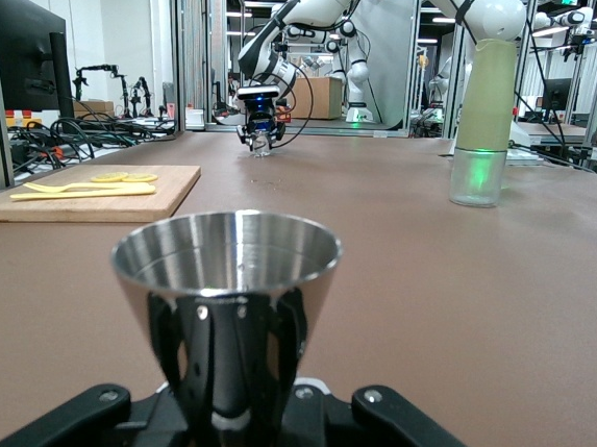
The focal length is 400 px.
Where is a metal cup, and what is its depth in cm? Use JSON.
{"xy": [255, 267], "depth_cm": 10.0}
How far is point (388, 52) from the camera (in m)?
2.790
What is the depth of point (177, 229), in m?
0.095
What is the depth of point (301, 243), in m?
0.095
